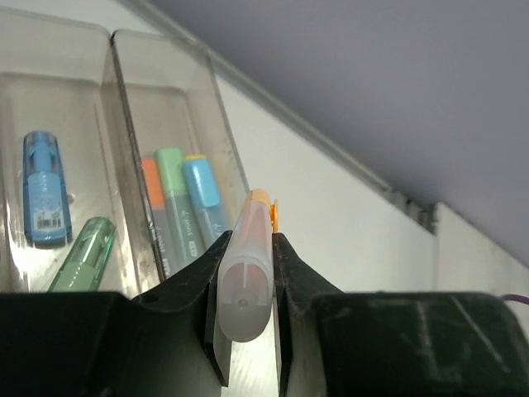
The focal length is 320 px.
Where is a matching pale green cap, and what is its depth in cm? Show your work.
Pixel: (169, 159)
Endpoints: (159, 173), (181, 168)
Size in pixels = √((181 - 159)² + (173 - 168)²) = 23 px
True size ≈ 1.8 cm
Distance from the camera = focal length × true size / size in pixels = 320 × 1.8 / 23 = 25.0 cm
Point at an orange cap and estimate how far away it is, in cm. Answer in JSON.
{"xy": [150, 165], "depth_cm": 27.0}
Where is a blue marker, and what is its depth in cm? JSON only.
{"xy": [46, 210], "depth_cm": 21.2}
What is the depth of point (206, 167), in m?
0.263
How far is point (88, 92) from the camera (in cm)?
27.4
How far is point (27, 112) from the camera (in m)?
0.243
